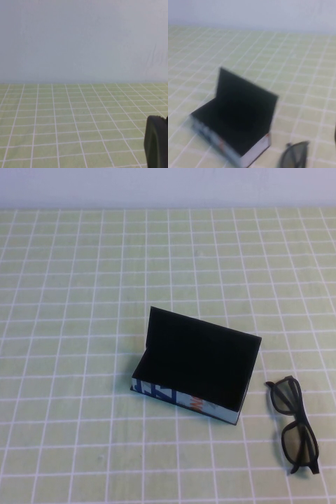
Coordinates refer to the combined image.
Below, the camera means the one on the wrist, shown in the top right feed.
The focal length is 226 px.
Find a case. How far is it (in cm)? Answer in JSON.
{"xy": [237, 117], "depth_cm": 45.2}
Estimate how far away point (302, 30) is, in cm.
82.7
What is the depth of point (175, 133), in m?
0.501
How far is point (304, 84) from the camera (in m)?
0.588
